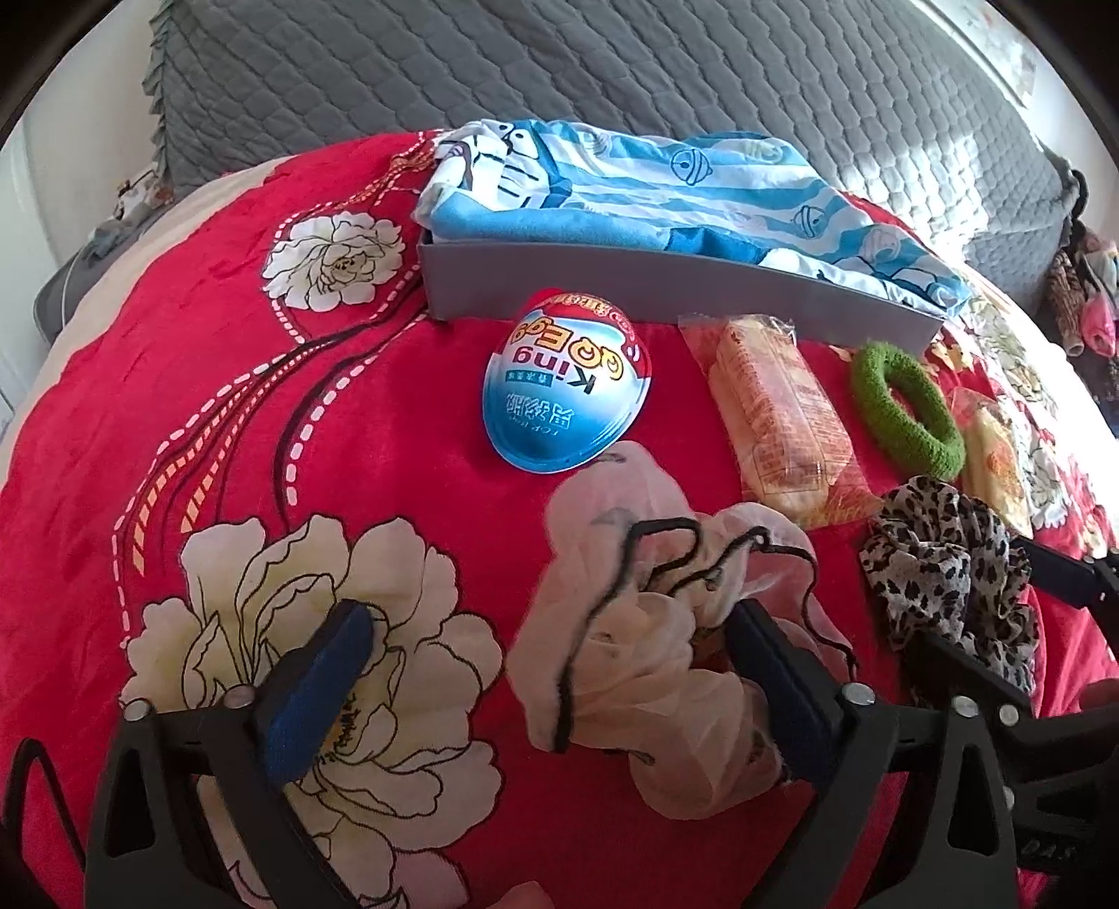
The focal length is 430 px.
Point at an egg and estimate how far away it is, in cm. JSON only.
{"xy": [570, 384], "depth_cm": 12.0}
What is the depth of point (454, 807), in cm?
8.1
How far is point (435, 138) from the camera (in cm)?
32.5
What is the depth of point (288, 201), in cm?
23.4
